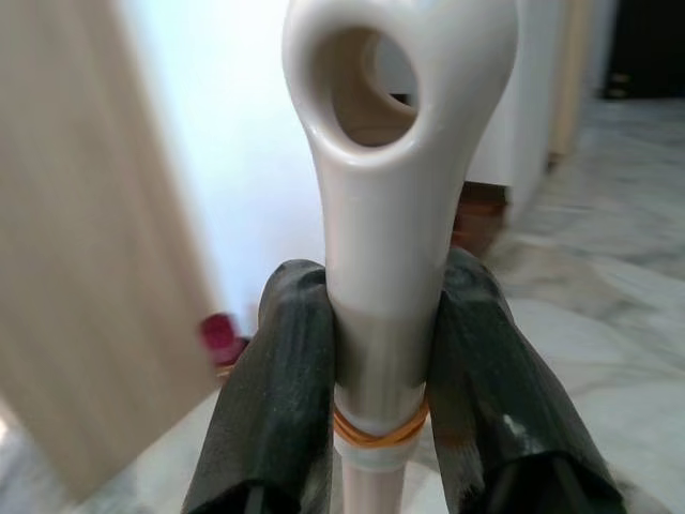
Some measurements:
d(pixel (363, 171), the broom handle at (392, 214)): 0.8 cm
measured depth of the broom handle at (392, 214): 6.5 cm
line length pixel (395, 416) to pixel (413, 290): 3.3 cm
more distant of pixel (36, 129) / pixel (395, 416): pixel (36, 129)
distance between pixel (36, 129) and pixel (498, 298): 100.2 cm
estimated 3D distance, pixel (27, 259) to pixel (467, 304): 99.2 cm
pixel (413, 290) z-depth: 7.3 cm
distance from camera to pixel (467, 304): 7.4 cm
